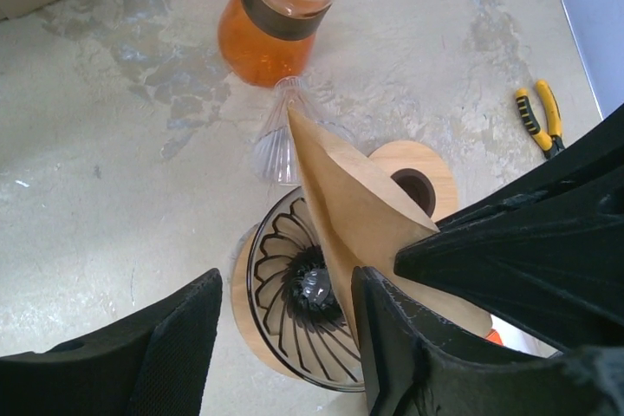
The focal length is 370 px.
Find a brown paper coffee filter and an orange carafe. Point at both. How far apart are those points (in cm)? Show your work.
Brown paper coffee filter: pixel (370, 220), depth ~ 15.1 cm
Orange carafe: pixel (268, 28), depth ~ 28.2 cm
Difference in the image plane ~ 15.4 cm
Depth difference = 28.2 - 15.1 = 13.1 cm
Straight-line distance = sqrt(difference in the image plane**2 + depth difference**2) = sqrt(15.4**2 + 13.1**2) = 20.2 cm
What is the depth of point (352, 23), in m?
0.402
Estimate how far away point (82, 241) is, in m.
0.299
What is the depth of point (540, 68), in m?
0.496
